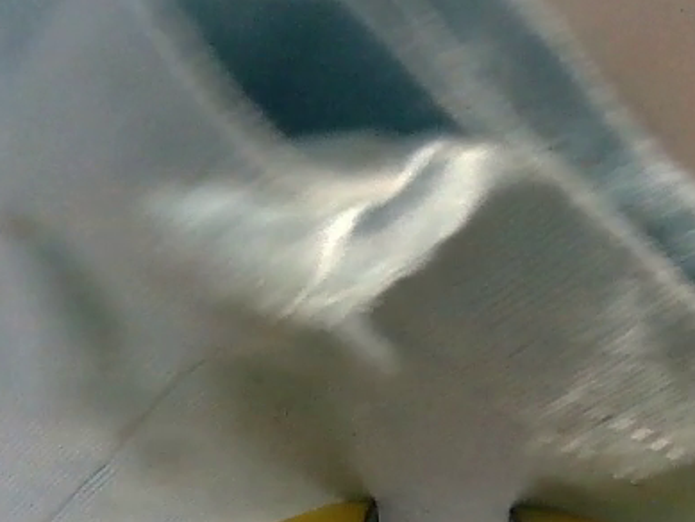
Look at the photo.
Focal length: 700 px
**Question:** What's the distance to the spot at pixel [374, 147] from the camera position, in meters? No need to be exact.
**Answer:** Roughly 0.06 m.

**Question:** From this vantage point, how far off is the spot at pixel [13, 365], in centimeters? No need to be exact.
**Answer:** Roughly 9 cm.

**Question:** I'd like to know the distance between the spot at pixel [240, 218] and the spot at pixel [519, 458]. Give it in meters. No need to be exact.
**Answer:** Roughly 0.04 m.

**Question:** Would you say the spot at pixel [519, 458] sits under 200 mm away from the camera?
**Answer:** Yes.

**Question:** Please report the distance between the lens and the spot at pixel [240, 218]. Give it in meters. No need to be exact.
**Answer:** Roughly 0.06 m.

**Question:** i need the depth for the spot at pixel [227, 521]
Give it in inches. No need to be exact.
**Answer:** Roughly 4 in.

